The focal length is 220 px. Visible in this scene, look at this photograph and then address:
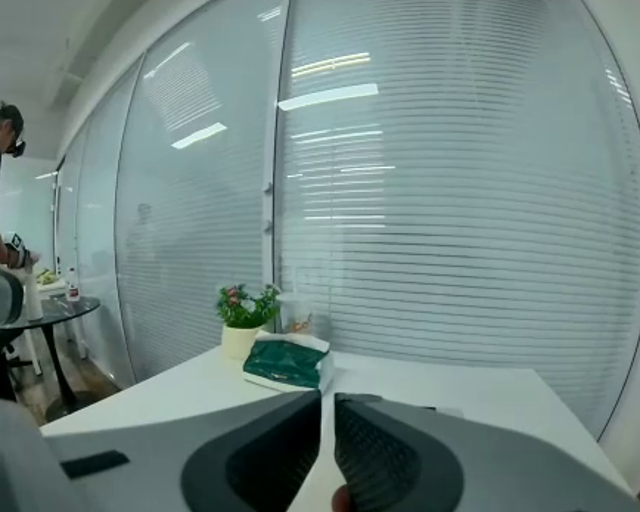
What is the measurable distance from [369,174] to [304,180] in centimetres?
17.3

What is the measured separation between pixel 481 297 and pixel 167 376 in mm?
713

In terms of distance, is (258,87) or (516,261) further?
(258,87)

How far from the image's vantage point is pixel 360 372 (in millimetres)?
430

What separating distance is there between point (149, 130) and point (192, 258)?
73.7 centimetres

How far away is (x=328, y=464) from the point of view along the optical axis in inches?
8.01

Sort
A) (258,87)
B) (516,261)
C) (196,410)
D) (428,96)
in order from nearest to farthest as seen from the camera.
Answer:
(196,410) < (516,261) < (428,96) < (258,87)

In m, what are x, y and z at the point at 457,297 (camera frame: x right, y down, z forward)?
(0.317, 0.090, 0.453)

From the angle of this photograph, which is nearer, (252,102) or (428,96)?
(428,96)

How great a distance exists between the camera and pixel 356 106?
0.532 meters

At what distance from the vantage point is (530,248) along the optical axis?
390 millimetres

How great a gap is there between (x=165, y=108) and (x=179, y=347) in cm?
107.9

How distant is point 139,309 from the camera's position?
36.90 inches

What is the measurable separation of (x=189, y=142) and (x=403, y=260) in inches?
33.99

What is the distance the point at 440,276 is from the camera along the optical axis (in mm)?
469

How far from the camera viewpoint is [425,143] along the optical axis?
1.559ft

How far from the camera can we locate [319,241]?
1.902 feet

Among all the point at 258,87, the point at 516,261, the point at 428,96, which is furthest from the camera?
the point at 258,87

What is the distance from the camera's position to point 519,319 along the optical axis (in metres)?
0.395

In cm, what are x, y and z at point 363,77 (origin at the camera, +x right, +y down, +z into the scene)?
(11.3, -48.8, 52.1)

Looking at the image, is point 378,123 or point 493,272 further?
point 378,123

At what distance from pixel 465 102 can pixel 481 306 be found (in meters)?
0.493

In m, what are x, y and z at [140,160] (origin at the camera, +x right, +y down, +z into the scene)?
(-0.875, -0.491, 0.897)
